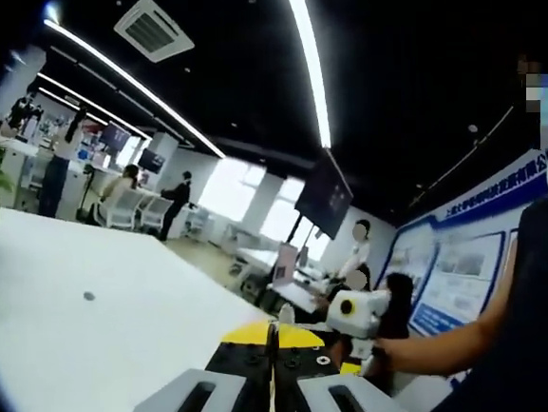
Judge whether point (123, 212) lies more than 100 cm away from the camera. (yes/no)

Yes

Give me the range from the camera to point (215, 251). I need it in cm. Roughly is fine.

410 cm

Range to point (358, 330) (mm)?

219 mm

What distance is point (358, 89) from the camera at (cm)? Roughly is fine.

174 cm

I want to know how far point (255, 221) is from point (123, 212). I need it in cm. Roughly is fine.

313 cm

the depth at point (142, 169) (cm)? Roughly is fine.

290 cm

